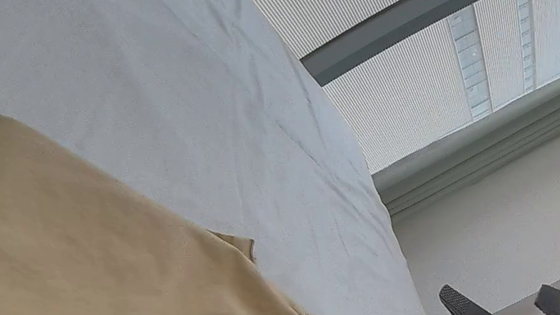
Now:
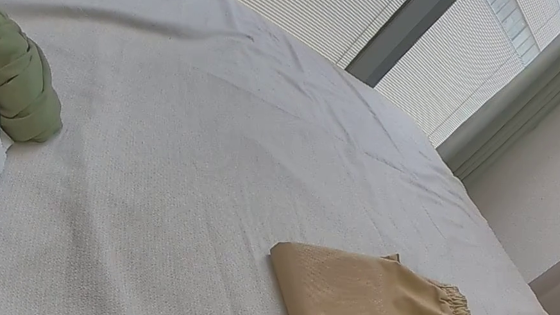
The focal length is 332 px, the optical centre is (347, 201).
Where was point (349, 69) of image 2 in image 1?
[302, 60]
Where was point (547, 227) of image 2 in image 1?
[464, 286]
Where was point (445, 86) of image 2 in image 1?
[395, 112]
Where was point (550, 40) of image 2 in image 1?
[506, 102]
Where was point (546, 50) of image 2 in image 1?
[507, 107]
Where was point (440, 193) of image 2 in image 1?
[358, 211]
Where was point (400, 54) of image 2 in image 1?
[358, 61]
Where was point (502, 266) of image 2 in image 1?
[411, 314]
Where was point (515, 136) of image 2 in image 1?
[453, 185]
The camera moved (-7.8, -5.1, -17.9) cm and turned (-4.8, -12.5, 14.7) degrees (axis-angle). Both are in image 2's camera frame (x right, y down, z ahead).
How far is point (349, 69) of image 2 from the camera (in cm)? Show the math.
Same point in image 1: (302, 60)
Lens distortion: too large to triangulate
Estimated depth ≈ 146.9 cm
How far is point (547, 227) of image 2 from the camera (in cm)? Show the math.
Same point in image 1: (464, 286)
Lens distortion: too large to triangulate
Estimated depth ≈ 178.2 cm
